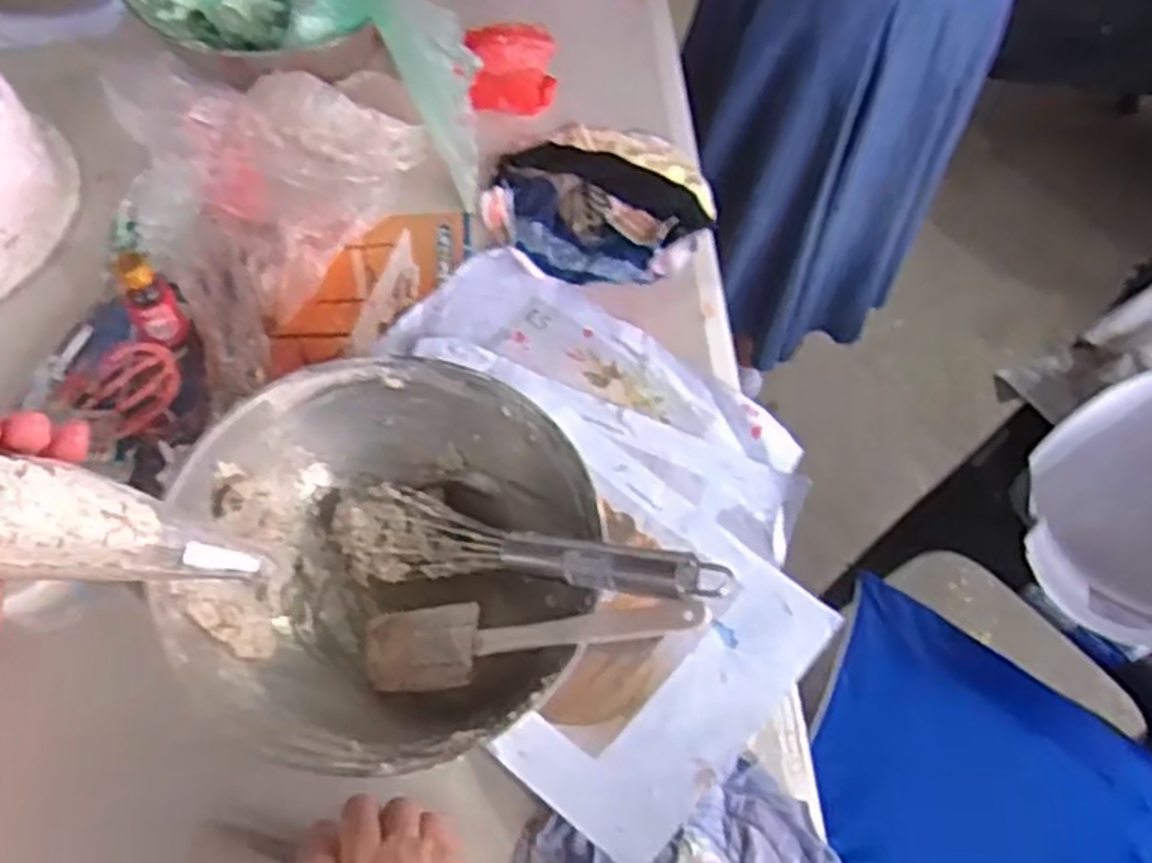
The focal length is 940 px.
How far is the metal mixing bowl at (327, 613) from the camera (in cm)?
55.3
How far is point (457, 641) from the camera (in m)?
0.51
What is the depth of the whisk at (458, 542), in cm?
52.8
